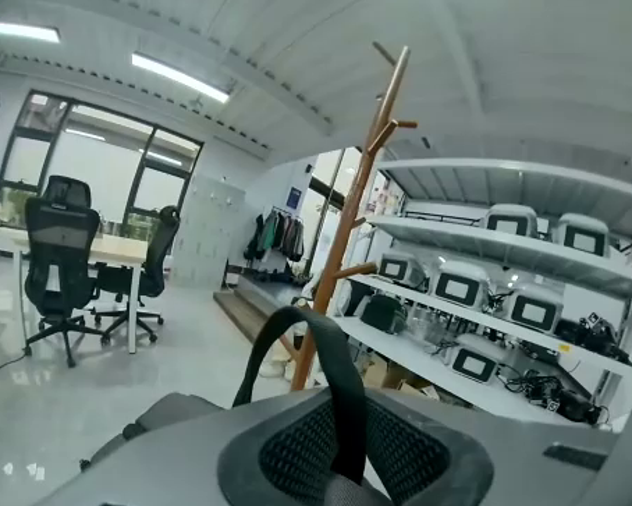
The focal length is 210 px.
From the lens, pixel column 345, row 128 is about 2.48 m away.
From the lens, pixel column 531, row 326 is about 0.64 m away.
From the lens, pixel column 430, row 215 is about 1.58 m away.
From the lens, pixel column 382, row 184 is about 1.34 m away.
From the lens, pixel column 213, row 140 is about 3.39 m away.
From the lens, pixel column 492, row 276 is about 1.14 m away.
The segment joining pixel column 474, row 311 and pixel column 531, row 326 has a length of 0.34 m.
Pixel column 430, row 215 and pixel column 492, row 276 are 0.69 m apart.
